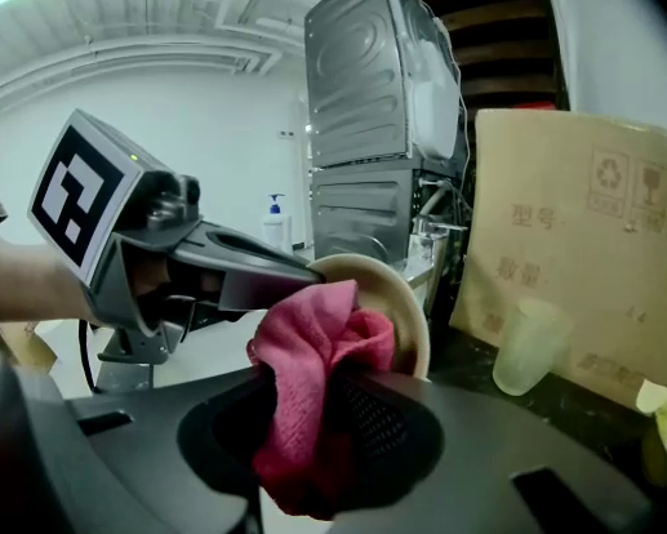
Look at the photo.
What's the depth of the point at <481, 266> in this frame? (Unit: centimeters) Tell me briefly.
Close to 25.3 centimetres.
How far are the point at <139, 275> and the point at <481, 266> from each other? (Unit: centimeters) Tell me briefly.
Around 36.6 centimetres.
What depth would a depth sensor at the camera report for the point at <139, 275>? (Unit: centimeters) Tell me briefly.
Estimated at 7.5 centimetres.
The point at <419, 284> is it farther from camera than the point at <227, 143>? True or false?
False
